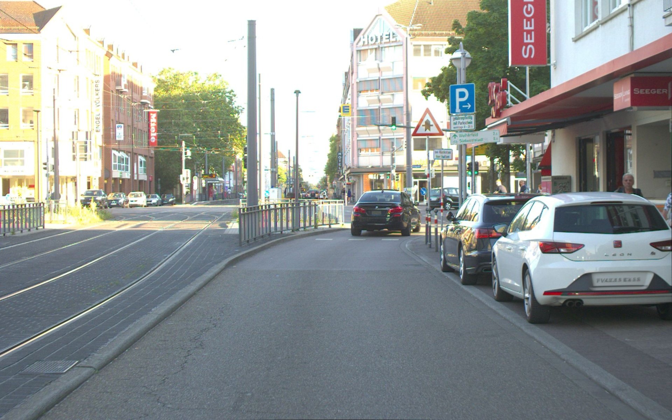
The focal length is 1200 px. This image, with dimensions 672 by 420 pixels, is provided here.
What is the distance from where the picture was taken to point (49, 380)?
361 inches

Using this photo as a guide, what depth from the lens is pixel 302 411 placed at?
838 centimetres

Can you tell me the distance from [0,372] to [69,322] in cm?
368

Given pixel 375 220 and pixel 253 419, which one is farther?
pixel 375 220

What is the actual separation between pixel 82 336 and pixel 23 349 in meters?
0.89

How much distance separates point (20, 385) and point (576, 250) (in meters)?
6.35

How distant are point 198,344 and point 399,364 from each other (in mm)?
2352

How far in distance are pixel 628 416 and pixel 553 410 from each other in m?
0.53

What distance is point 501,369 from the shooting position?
10.3 m

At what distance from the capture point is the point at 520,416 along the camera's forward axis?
8215mm

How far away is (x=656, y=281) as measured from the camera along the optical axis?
12502 millimetres

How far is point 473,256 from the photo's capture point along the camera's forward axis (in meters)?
18.6

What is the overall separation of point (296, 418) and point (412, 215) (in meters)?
29.4

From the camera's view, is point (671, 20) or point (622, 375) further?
point (671, 20)

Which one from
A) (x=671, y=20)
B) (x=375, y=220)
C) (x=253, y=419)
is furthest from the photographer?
(x=375, y=220)

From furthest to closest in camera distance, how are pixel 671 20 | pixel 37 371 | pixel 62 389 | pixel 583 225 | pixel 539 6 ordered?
1. pixel 539 6
2. pixel 671 20
3. pixel 583 225
4. pixel 37 371
5. pixel 62 389

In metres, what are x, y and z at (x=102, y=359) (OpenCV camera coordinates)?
(-1.98, 1.31, 10.27)

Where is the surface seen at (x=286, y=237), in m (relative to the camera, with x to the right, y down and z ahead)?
(-1.34, 0.88, 33.98)

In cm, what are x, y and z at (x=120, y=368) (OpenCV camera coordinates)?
(-181, 137, 1016)

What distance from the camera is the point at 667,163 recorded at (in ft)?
81.0

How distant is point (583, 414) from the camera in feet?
27.2

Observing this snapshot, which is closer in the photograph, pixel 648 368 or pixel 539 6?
pixel 648 368

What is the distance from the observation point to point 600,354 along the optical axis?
11.0 meters
